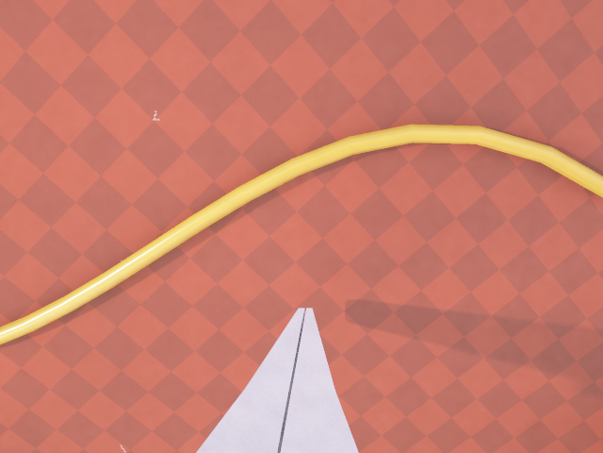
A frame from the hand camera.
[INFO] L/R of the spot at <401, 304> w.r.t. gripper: right
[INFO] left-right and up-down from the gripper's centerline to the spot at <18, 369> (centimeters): left by 11.6, down by 2.7
